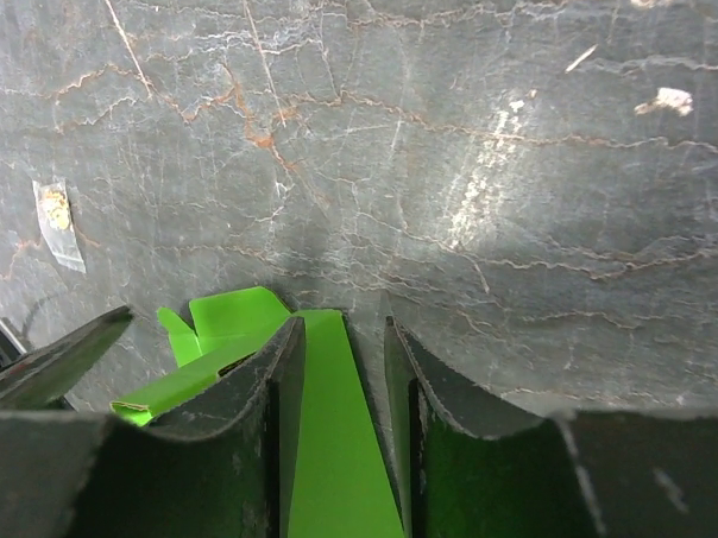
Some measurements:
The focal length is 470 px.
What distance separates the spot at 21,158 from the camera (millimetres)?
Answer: 327
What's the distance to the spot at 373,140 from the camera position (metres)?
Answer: 0.155
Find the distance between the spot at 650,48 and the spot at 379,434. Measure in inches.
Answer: 6.0
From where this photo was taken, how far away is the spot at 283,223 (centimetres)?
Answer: 18.8
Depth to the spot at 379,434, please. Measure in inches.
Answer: 7.4
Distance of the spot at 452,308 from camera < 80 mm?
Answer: No
